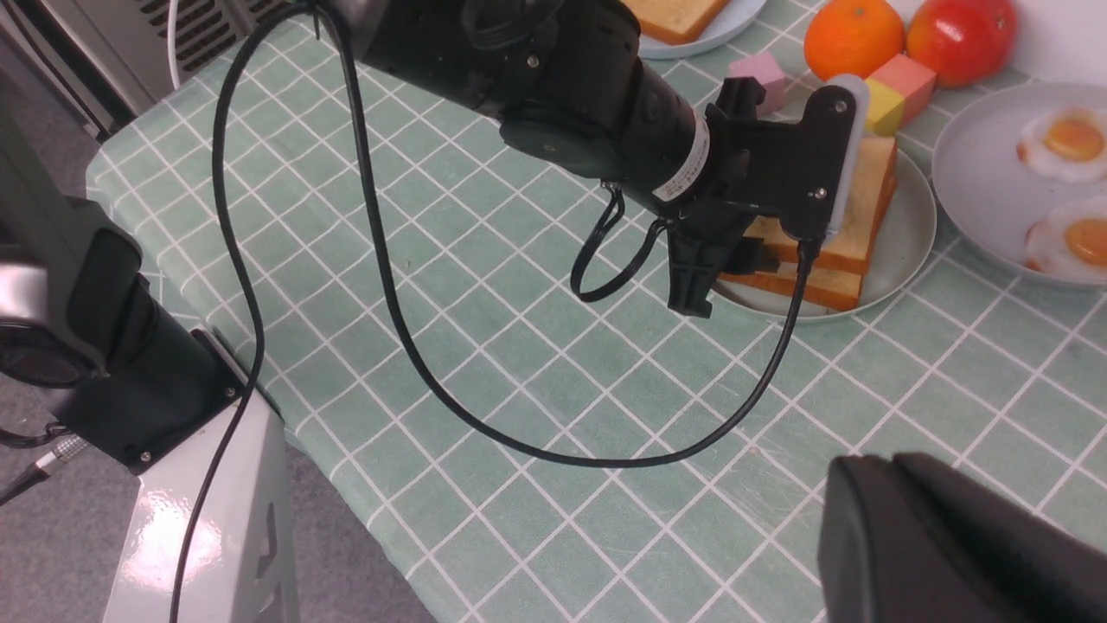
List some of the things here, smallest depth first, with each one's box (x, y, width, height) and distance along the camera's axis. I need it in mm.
1. toasted bread slice: [721, 264, 143, 48], 535 mm
2. gray plate: [714, 151, 223, 172], 568 mm
3. fried egg: [1018, 107, 89, 76], 584 mm
4. gray plate: [933, 83, 174, 205], 589 mm
5. red tomato: [907, 0, 111, 88], 597 mm

